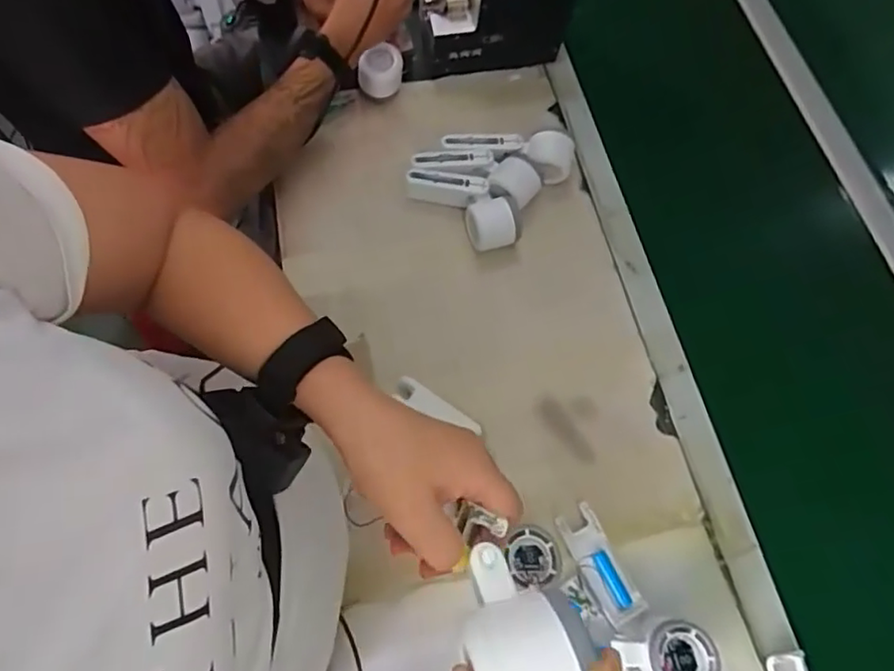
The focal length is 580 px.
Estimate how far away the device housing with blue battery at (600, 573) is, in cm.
58.5
